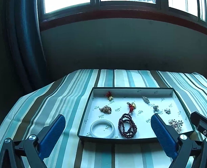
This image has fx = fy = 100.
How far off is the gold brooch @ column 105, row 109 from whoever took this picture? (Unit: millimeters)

Approx. 331 millimeters.

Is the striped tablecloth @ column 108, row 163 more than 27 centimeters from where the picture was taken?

Nope.

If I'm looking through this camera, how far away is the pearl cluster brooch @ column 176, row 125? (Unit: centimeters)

Approx. 23.5 centimeters.

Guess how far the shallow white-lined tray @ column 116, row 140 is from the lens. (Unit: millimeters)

Approx. 220 millimeters.

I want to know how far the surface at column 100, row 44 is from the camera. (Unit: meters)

Approx. 0.762 meters.

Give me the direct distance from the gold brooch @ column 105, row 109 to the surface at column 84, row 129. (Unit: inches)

Approx. 3.7 inches.

